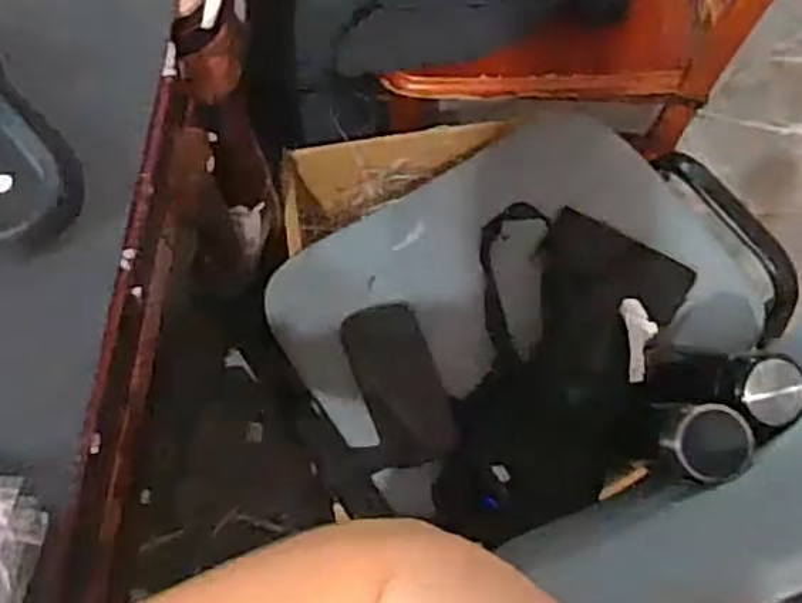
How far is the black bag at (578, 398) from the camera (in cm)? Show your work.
Endpoints: (583, 214), (490, 547)
Actual size ~ 34.1 cm
Apparent size = sqrt((583 - 490)**2 + (547 - 214)**2) = 346 px
Focal length ~ 820 px
Depth = focal length * actual size / apparent size = 820 * 34.1 / 346 = 80.8 cm
